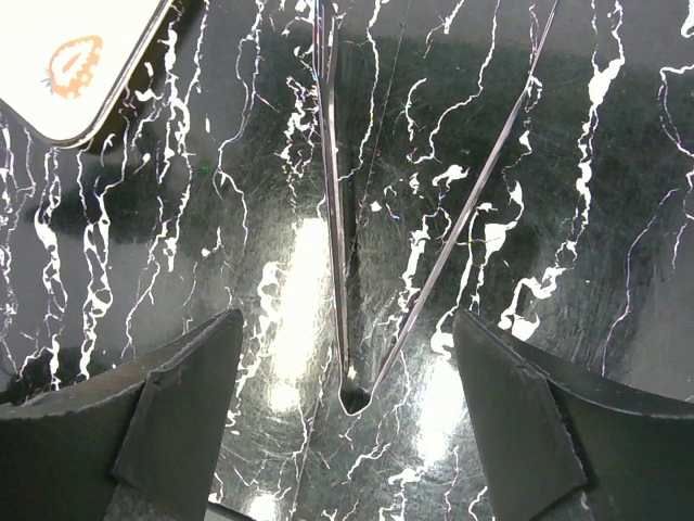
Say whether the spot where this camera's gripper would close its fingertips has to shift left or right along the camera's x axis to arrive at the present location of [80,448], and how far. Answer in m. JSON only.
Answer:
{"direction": "left", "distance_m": 0.038}

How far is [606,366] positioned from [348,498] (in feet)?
0.66

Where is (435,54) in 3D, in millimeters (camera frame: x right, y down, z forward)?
(54, -136, 273)

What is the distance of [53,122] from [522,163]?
0.36 metres

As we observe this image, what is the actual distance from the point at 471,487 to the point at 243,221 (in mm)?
246

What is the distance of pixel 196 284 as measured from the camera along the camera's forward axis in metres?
0.33

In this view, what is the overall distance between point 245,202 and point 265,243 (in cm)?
3.4

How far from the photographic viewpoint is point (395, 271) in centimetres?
28.9

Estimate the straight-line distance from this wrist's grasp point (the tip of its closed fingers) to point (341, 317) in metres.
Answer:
0.15

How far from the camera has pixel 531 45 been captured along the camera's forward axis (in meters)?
0.26

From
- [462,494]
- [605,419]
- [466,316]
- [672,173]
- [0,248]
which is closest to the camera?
[605,419]

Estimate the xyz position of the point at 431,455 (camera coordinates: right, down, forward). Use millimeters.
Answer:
(55, 131, 292)

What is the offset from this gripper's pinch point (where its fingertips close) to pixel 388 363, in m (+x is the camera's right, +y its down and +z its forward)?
(0.028, 0.048, 0.146)

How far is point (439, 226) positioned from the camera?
28.0 cm

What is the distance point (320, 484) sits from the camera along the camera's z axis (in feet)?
1.03

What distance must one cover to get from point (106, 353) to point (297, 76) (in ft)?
0.90

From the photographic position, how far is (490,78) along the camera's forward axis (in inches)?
10.46

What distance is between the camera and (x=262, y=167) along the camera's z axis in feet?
1.01

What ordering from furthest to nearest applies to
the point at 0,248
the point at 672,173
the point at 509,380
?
the point at 0,248 → the point at 672,173 → the point at 509,380

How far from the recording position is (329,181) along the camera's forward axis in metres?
0.30

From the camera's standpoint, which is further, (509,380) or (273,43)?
(273,43)

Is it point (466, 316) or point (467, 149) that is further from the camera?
point (467, 149)

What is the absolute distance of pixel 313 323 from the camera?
0.31 m

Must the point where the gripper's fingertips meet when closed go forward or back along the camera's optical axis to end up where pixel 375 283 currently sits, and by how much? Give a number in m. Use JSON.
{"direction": "forward", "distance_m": 0.144}

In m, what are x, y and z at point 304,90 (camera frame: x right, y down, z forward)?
(-0.033, -0.122, 0.297)

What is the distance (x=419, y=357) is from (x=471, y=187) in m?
0.12

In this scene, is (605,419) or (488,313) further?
(488,313)
